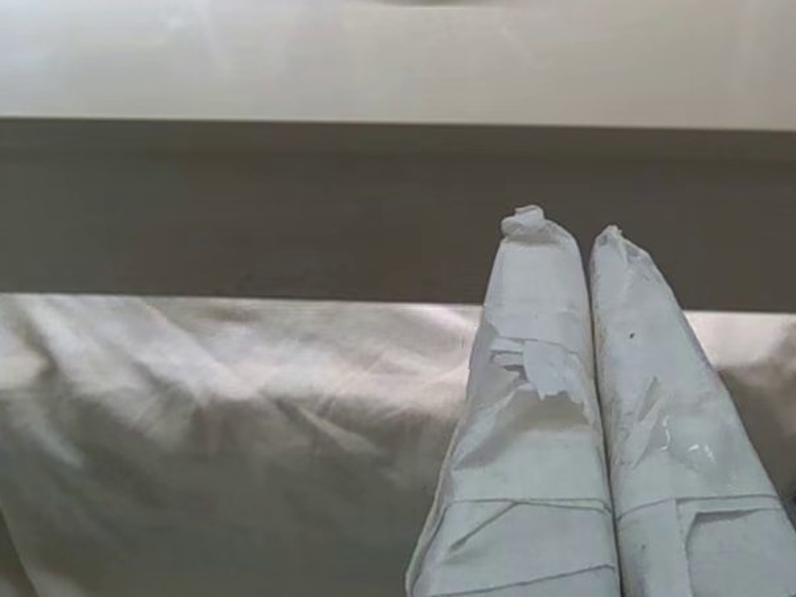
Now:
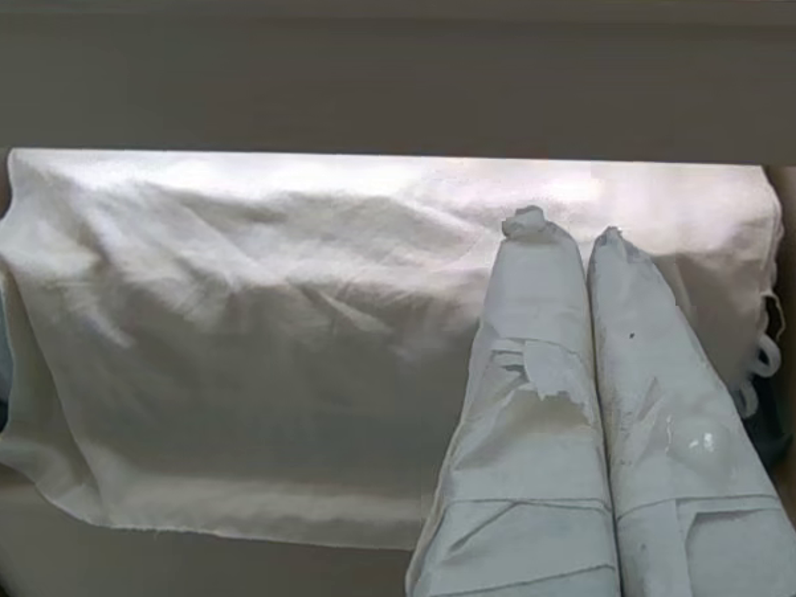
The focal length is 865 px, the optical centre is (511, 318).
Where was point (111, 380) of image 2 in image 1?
[64, 502]
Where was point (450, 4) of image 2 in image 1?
[440, 136]
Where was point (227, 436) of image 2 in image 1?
[196, 564]
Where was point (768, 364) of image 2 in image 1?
out of view
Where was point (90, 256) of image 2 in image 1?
[37, 361]
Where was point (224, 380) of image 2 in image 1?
[192, 503]
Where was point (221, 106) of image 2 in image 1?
[154, 249]
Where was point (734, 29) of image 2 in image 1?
out of view
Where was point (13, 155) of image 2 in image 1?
out of view
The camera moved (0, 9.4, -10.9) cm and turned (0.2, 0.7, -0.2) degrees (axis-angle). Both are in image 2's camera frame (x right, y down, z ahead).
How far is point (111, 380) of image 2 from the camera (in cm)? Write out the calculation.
Match in image 1: (64, 502)
Lens distortion: small
Without the rotation = (64, 502) rotated by (-0.2, -0.7, 0.2) degrees = (50, 505)
Shift in y = 505 - 380 = 125 px
Pixels from centre = 505 - 318 = 187 px
Depth = (focal length × move down - pixels from centre × move ahead) / shift = (865 × 9.4 - 187 × (-10.9)) / 125 = (8131 - (-2038.3)) / 125 = 10169.3 / 125 = 81.4 cm
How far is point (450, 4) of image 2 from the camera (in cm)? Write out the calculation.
Match in image 1: (440, 136)
Lens distortion: small
Without the rotation = (440, 136) rotated by (-0.2, -0.7, 0.2) degrees = (430, 139)
Shift in y = 139 - 4 = 135 px
Pixels from centre = 139 - 318 = -179 px
Depth = (focal length × move down - pixels from centre × move ahead) / shift = (865 × 9.4 - (-179) × (-10.9)) / 135 = (8131 - 1951.1) / 135 = 6179.9 / 135 = 45.8 cm
